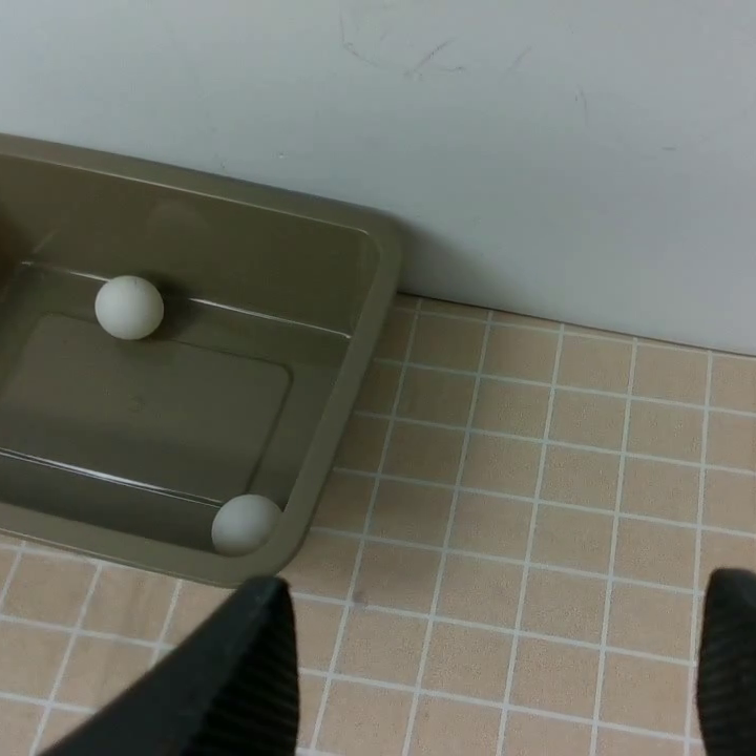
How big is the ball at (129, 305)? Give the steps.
Actual span ≈ 4.0 cm
Endpoints: (129, 275), (129, 339)
Span in the image = 339 - 275 = 64 px
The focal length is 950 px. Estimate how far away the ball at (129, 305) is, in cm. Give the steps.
Depth = focal length * actual span / span in the image = 950 * 4.0 / 64 = 59.4 cm
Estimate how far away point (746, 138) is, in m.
0.456
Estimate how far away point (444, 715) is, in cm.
50.4
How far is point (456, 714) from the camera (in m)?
0.504
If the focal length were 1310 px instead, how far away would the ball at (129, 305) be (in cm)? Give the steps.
Depth = focal length * actual span / span in the image = 1310 * 4.0 / 64 = 81.9 cm
